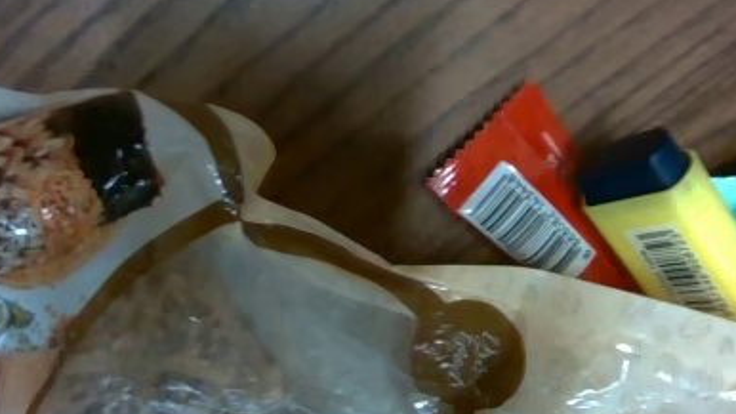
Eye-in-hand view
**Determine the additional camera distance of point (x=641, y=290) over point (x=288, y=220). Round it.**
2 cm.

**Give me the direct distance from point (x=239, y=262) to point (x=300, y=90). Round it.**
4 cm.

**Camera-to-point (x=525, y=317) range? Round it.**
13 cm.

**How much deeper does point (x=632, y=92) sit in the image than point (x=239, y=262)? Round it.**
3 cm.

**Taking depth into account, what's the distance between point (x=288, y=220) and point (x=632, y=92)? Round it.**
9 cm.

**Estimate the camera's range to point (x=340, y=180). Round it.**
15 cm.

